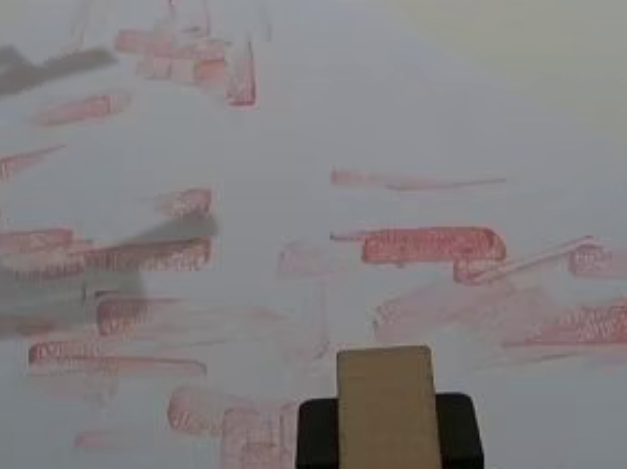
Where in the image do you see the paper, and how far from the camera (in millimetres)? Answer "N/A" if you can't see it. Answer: [324, 102], 298 millimetres
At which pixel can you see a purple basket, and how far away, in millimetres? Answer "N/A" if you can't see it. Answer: N/A
